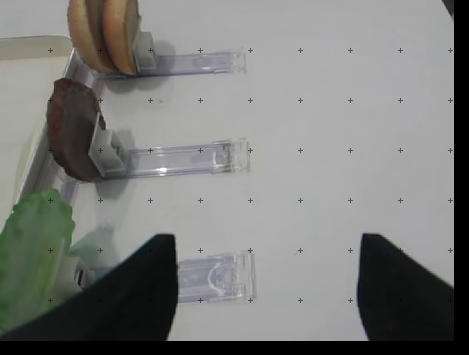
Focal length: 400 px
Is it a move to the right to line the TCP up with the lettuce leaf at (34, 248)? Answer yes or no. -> No.
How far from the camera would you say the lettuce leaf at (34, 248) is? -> 10.6in.
